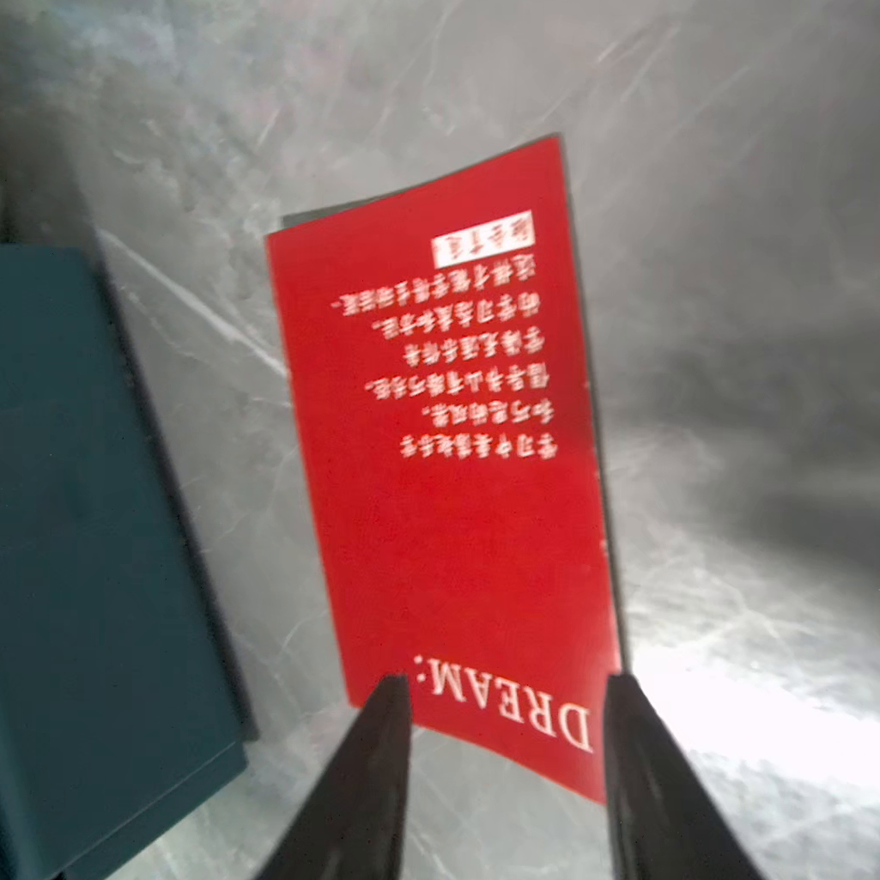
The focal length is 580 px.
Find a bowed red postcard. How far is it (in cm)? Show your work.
Position in the image: (424, 287)
Opposite edges: (413, 189), (482, 746)
Apparent span = √((482 − 413)² + (746 − 189)²) = 561 px
Physical span ≈ 14.1 cm
Distance = focal length × physical span ÷ apparent span = 580 × 14.1 ÷ 561 = 14.6 cm
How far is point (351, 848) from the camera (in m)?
0.06
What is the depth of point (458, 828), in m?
0.17
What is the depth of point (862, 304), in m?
0.10
